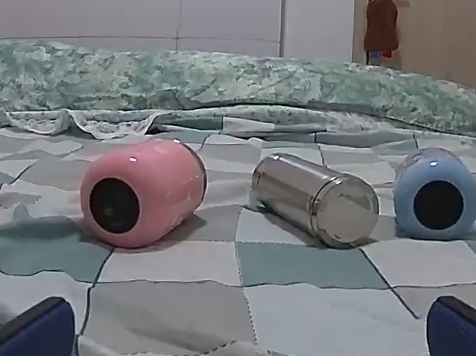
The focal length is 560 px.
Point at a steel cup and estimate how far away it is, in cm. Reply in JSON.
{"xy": [315, 201], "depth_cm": 45.7}
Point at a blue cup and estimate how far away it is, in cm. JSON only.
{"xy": [434, 193], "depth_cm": 46.8}
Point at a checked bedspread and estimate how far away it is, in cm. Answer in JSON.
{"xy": [180, 323], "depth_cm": 29.1}
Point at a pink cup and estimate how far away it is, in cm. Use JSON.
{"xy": [142, 193], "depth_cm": 41.7}
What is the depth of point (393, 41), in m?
2.19
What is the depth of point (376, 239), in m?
0.47
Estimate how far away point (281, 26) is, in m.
2.20
